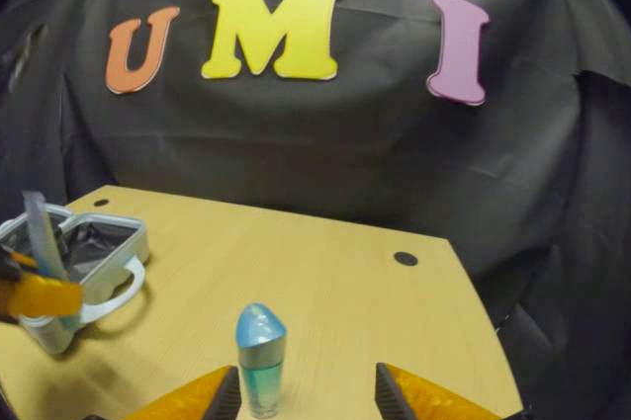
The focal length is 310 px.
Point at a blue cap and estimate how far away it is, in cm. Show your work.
Position in the image: (260, 330)
Edges: (236, 335), (286, 335)
Size in pixels = 286 − 236 = 50 px
Physical size ≈ 3.7 cm
Distance from the camera = focal length × physical size ÷ size in pixels = 310 × 3.7 ÷ 50 = 22.9 cm
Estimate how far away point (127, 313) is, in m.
0.388
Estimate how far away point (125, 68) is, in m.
0.731
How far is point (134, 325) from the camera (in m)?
0.368
